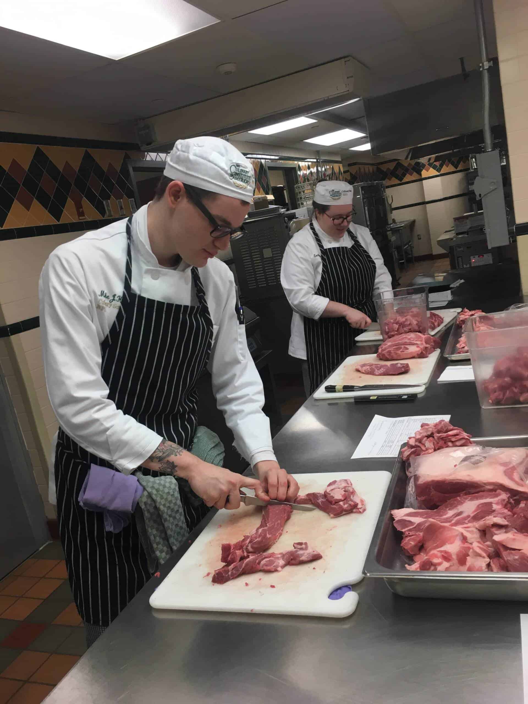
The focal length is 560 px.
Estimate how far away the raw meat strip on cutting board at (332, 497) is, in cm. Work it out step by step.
Edge pixels: (297, 504), (358, 494)
True span: about 14.7 cm
Apparent span = sqrt((358 - 297)^2 + (504 - 494)^2) = 62 px
Depth = focal length * true span / apparent span = 560 * 14.7 / 62 = 132.8 cm
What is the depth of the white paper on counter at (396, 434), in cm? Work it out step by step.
Edge pixels: (351, 458), (450, 416)
True span: about 33.7 cm
Apparent span = sqrt((450 - 351)^2 + (458 - 416)^2) = 108 px
Depth = focal length * true span / apparent span = 560 * 33.7 / 108 = 174.7 cm
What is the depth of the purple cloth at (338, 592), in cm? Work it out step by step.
Edge pixels: (328, 598), (351, 586)
True span: about 4.8 cm
Apparent span = sqrt((351 - 328)^2 + (598 - 586)^2) = 26 px
Depth = focal length * true span / apparent span = 560 * 4.8 / 26 = 103.4 cm
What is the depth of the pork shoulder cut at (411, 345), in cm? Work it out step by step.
Edge pixels: (378, 349), (439, 343)
True span: about 28.4 cm
Apparent span = sqrt((439 - 378)^2 + (349 - 343)^2) = 61 px
Depth = focal length * true span / apparent span = 560 * 28.4 / 61 = 260.7 cm
